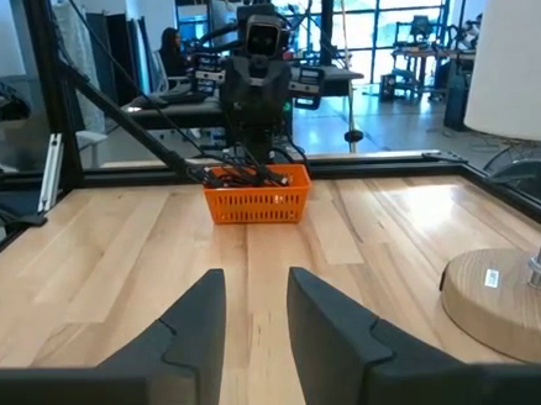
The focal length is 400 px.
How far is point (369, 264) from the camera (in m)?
0.455
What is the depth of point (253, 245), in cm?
51.5
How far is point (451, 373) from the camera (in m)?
0.043
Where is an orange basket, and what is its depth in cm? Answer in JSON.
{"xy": [241, 205], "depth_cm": 56.0}
